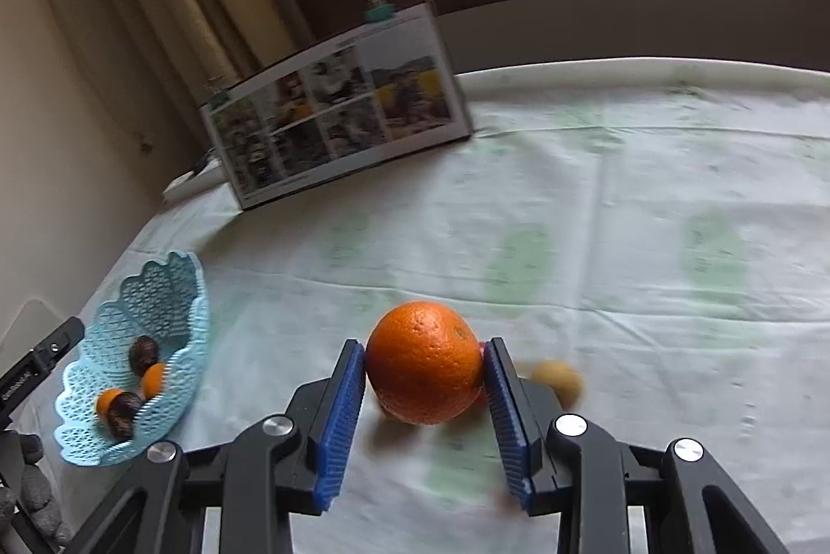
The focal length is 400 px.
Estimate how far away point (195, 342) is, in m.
0.231
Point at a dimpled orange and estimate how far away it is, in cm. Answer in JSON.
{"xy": [425, 372], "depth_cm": 10.8}
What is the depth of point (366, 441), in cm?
19.1
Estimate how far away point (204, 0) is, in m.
0.638
